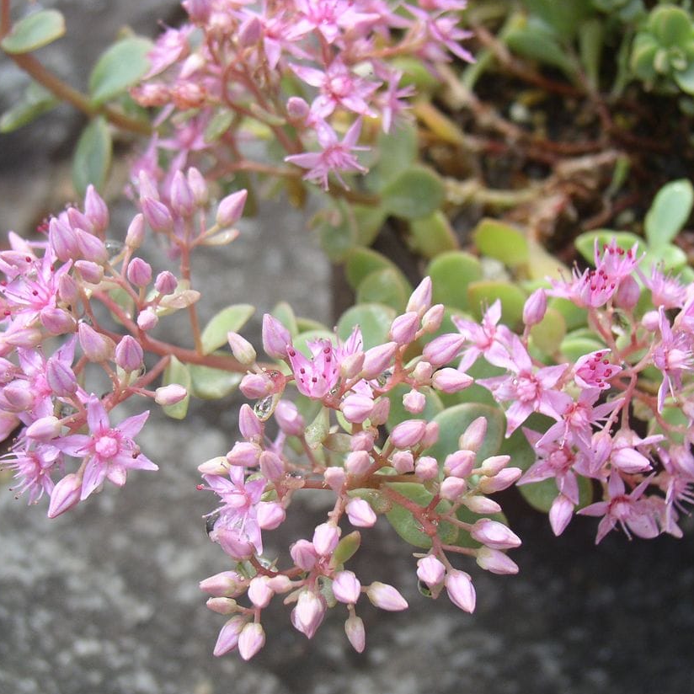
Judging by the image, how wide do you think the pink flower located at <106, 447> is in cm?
1.2 centimetres
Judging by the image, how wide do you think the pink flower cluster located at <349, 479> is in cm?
3.9 centimetres
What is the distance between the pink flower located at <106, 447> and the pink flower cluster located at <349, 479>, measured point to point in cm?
3.0 centimetres
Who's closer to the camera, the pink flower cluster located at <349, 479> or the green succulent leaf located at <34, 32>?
the pink flower cluster
